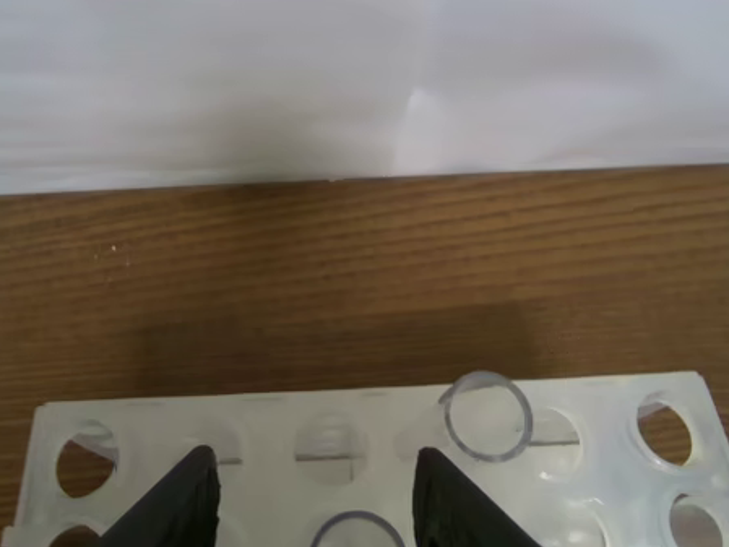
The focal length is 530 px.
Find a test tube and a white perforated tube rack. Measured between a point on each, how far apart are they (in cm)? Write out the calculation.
Test tube: pixel (476, 422), depth ≈ 13.7 cm
White perforated tube rack: pixel (310, 445), depth ≈ 13.7 cm
Gap across the image ≈ 4.4 cm
Depth gap = 13.7 − 13.7 = 0.0 cm
Distance = √(gap across the image² + depth gap²) = √(4.4² + 0.0²) = 4.4 cm
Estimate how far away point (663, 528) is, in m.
0.129
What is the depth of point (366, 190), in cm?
28.8
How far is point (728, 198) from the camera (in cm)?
28.7
